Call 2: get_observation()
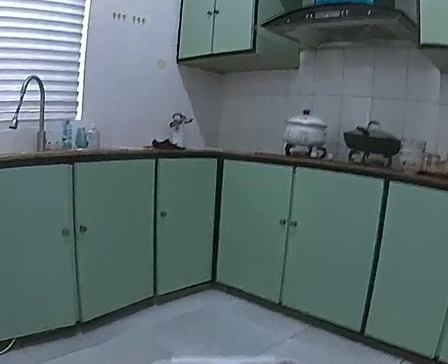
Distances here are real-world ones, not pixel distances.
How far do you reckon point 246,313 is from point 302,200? Approximately 0.63 m.
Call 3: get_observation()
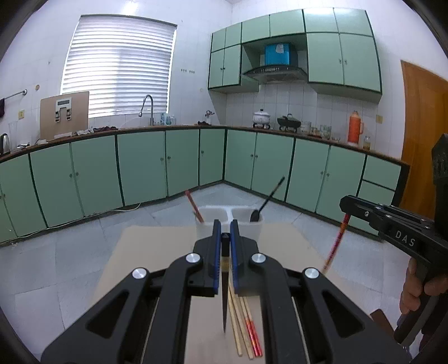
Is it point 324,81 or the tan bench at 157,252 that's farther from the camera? Point 324,81.
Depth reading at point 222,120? Approximately 2.78 m.
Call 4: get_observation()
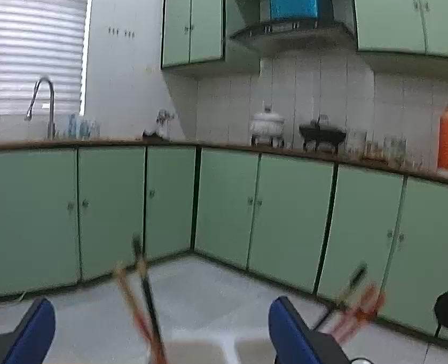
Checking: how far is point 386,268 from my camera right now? Approximately 1.42 m.
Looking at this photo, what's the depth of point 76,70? Approximately 1.95 m.
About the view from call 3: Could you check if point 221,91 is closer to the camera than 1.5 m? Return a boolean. False
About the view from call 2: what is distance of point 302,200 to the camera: Approximately 1.90 m.
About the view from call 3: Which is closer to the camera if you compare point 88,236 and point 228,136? Point 88,236.
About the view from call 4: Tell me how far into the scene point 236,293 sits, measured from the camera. Approximately 1.73 m.
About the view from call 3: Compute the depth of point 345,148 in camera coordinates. Approximately 1.22 m.
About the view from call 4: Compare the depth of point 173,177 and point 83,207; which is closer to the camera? Point 83,207.
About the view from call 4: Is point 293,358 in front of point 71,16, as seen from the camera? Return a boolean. True
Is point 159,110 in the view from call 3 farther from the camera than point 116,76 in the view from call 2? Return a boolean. False
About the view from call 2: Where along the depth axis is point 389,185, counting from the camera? Approximately 1.60 m.
